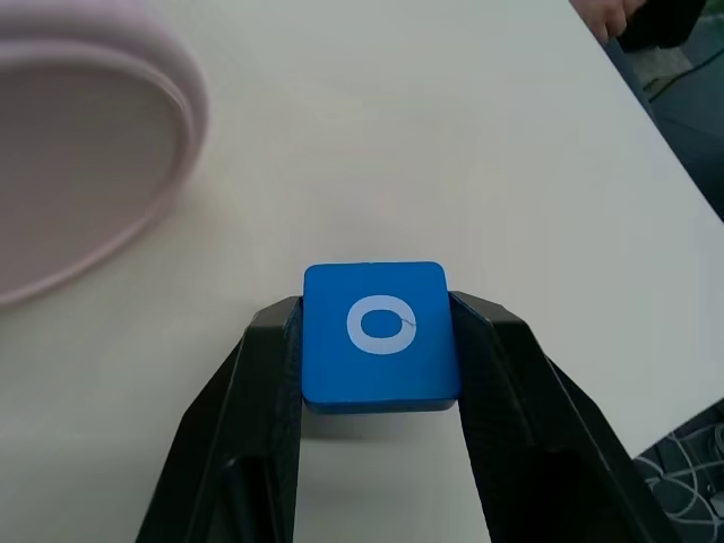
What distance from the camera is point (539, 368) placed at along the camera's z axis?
0.07 meters

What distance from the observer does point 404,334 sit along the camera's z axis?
9.5 centimetres

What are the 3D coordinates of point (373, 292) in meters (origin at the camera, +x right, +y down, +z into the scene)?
(0.004, 0.005, 0.101)

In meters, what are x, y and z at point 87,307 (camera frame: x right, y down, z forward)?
(-0.070, 0.009, 0.115)

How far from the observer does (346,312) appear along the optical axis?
9.8cm

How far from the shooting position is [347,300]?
100 millimetres

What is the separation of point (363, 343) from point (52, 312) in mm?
82

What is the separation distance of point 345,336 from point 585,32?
221 mm

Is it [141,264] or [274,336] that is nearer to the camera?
[274,336]

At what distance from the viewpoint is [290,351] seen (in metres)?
0.08

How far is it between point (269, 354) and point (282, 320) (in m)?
0.01

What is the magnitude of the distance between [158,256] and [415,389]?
78 millimetres

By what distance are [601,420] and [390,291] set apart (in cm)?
5.0

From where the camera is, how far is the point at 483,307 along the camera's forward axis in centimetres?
8.9

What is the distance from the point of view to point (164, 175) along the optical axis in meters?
0.12

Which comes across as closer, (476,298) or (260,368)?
(260,368)

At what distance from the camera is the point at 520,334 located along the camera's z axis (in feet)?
0.25

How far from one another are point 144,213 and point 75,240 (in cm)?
1.9

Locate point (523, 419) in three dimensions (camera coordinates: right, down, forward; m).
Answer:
(0.023, 0.020, 0.061)

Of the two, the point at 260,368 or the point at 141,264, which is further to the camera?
the point at 141,264

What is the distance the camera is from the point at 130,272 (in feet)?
0.39
